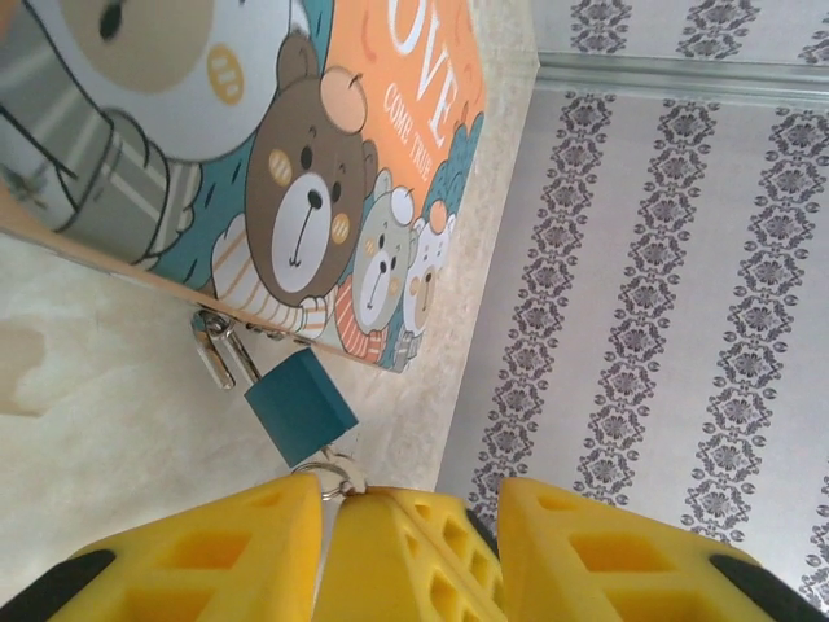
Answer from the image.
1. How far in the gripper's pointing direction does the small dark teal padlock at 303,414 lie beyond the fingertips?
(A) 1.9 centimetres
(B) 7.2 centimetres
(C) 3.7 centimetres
C
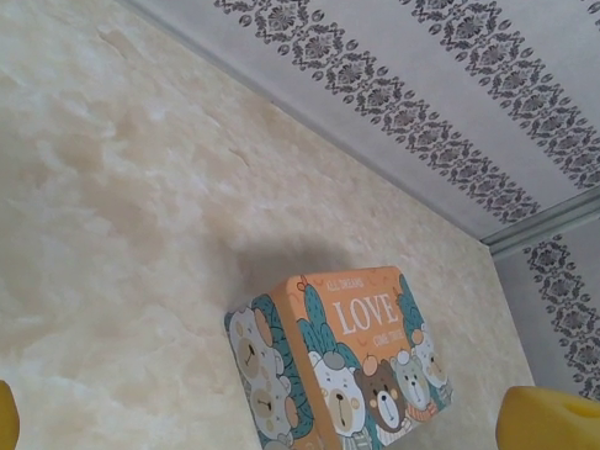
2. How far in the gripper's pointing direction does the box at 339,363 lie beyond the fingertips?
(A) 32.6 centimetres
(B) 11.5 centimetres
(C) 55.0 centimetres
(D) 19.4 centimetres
D
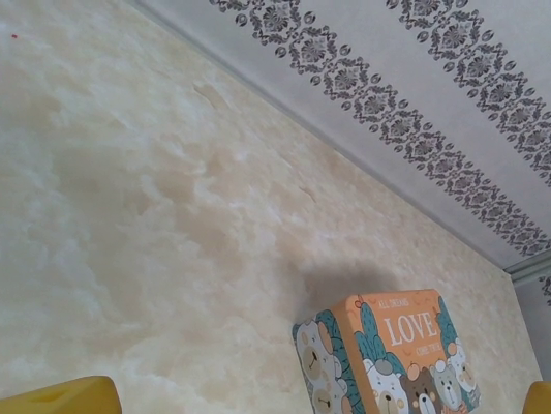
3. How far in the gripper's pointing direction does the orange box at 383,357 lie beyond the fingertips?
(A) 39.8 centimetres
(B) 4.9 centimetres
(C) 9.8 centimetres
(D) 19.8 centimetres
D
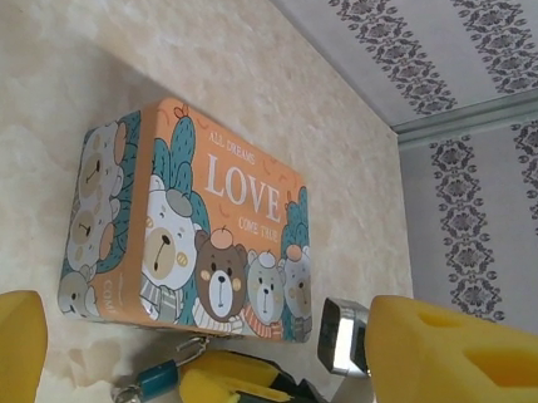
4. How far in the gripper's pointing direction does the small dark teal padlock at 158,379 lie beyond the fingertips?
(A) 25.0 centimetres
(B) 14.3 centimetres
B
